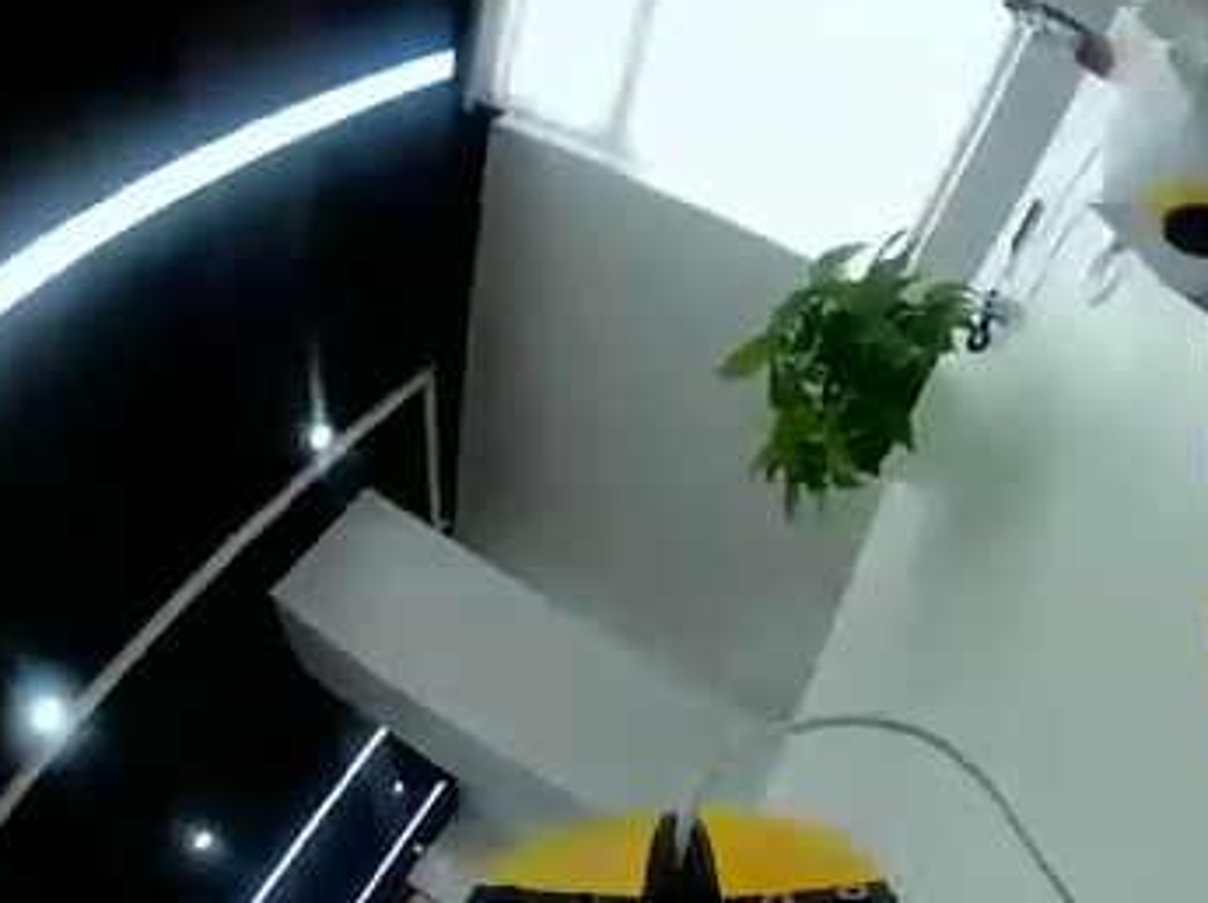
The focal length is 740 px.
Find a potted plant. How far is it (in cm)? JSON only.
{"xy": [849, 348], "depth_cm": 86.9}
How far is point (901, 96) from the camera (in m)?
2.01
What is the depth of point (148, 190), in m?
1.32
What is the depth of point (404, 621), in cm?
281.2
